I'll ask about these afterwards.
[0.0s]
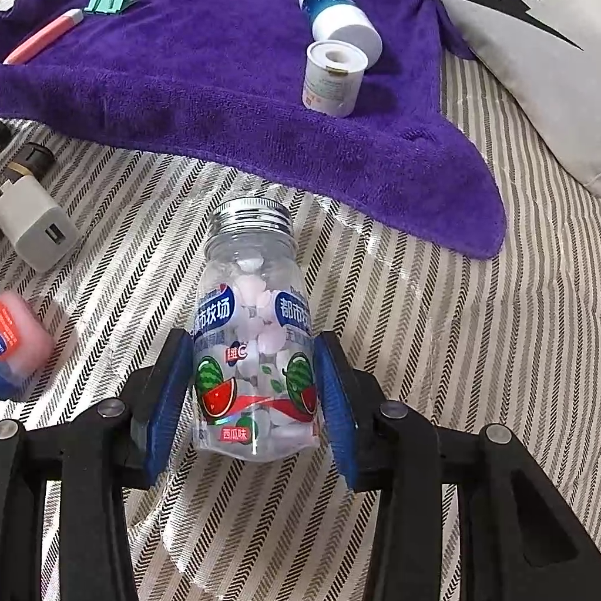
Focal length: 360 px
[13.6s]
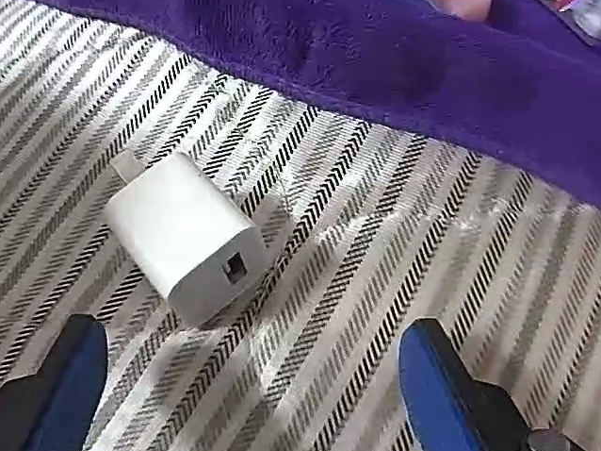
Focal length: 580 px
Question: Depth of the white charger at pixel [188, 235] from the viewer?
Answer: 123 millimeters

